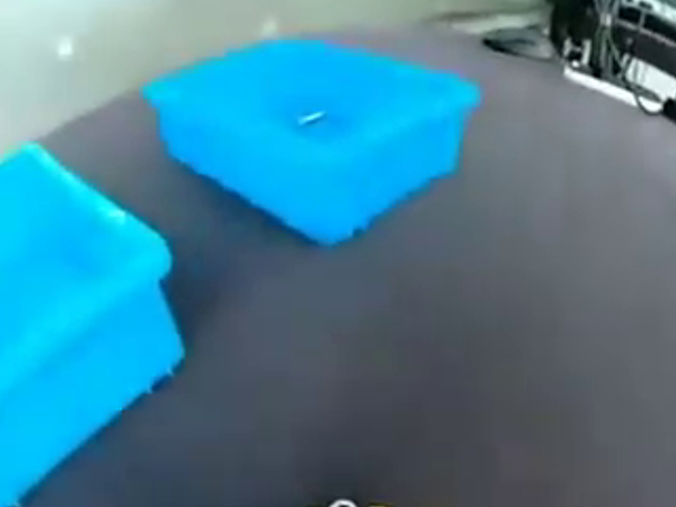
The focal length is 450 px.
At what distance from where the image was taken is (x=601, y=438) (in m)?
0.13

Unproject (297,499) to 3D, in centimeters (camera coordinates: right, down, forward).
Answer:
(-1.2, 7.1, 11.6)

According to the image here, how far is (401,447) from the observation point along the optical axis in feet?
0.42

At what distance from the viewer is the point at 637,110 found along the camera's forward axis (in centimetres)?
39.4

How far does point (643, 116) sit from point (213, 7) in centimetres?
49.2

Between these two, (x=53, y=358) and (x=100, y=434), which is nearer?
(x=53, y=358)

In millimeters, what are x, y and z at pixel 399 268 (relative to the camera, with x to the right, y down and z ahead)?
(26, 6, 192)

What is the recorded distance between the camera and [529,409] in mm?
138

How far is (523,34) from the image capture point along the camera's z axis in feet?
1.75

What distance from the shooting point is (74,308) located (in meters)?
0.11

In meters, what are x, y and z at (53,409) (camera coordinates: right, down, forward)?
(-0.089, 0.045, 0.112)

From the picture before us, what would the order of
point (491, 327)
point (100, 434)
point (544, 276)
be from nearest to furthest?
point (100, 434), point (491, 327), point (544, 276)

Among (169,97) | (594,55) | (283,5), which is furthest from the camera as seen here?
(283,5)

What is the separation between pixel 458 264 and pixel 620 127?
286 millimetres

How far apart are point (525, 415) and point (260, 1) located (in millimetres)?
557

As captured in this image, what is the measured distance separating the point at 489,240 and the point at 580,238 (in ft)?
0.18

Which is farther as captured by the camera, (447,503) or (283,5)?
(283,5)

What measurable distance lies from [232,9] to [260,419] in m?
0.51

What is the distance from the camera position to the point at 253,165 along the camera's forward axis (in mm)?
207

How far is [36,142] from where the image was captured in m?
0.34

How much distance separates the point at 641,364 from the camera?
0.15 metres

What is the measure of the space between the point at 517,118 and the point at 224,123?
237mm

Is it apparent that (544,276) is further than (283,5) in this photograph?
No
